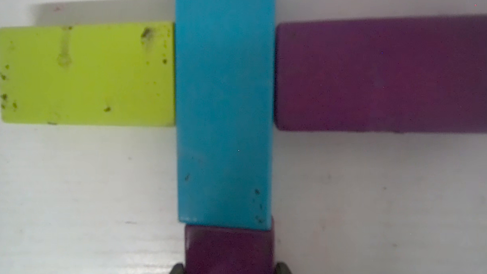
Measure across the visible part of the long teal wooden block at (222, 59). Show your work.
Actual span ≈ 2.9 cm
Endpoints: (175, 59), (273, 59)
Apparent span = 273 − 175 = 98 px
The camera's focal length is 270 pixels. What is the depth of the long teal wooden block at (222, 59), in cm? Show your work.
Depth = focal length × actual span ÷ apparent span = 270 × 2.9 ÷ 98 = 8.0 cm
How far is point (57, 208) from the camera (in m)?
0.105
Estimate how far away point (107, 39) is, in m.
0.081
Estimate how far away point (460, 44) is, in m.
0.069
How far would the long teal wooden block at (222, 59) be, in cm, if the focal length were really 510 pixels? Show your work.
Depth = focal length × actual span ÷ apparent span = 510 × 2.9 ÷ 98 = 15.1 cm
